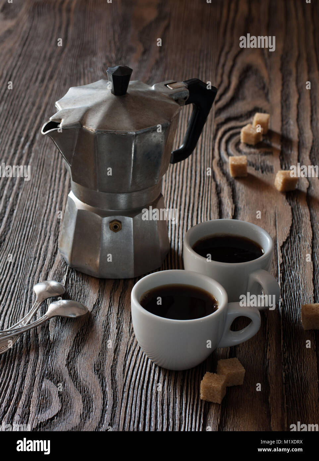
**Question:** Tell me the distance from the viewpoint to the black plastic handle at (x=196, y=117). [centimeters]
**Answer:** 61.8 cm.

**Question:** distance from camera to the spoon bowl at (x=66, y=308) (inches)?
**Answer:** 22.1 in.

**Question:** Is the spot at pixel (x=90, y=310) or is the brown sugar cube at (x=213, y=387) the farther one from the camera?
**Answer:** The spot at pixel (x=90, y=310).

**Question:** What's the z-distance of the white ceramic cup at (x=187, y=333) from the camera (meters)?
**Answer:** 0.489 m.

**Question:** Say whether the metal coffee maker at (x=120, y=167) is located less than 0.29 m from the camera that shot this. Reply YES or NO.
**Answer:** NO.

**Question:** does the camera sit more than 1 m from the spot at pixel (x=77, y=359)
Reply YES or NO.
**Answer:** NO.

